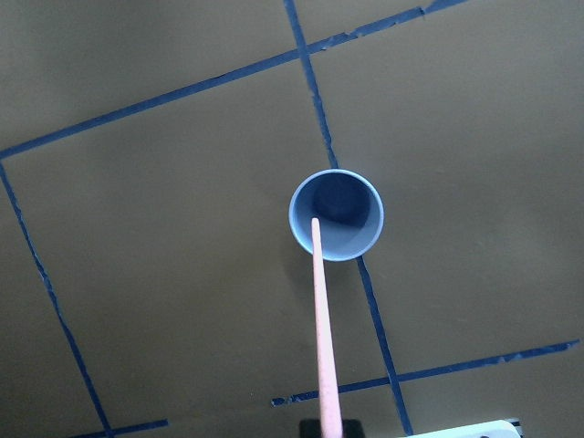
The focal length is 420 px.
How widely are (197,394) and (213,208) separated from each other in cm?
25.0

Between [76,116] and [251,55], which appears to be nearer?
[251,55]

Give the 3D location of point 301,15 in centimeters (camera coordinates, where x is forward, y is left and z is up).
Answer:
(44.2, -0.9, 21.1)

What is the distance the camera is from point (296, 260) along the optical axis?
498 mm

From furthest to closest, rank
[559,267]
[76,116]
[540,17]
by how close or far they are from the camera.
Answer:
[76,116] → [559,267] → [540,17]

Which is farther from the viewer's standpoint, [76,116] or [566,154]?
[76,116]

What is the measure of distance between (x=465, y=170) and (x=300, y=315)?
25.1 centimetres

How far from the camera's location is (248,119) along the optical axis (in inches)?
18.52

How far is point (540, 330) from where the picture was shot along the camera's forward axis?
1.571 ft

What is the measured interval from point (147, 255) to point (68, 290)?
122 millimetres

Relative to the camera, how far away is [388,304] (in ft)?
1.624

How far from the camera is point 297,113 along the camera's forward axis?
0.463 m

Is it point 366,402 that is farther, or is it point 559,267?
point 366,402

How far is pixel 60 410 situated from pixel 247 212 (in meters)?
0.396

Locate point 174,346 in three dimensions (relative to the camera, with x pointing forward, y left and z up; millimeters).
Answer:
(541, 152, -165)

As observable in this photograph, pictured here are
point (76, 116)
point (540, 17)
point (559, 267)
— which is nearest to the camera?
point (540, 17)

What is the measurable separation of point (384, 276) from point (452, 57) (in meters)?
0.246

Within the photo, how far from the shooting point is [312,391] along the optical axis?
530 millimetres

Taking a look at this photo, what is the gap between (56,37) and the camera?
47.9 centimetres

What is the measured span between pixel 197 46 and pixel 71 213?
0.256 meters

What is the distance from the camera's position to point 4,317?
565mm

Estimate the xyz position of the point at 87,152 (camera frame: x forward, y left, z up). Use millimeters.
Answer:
(502, 245, 77)

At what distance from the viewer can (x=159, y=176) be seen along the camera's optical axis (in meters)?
0.497
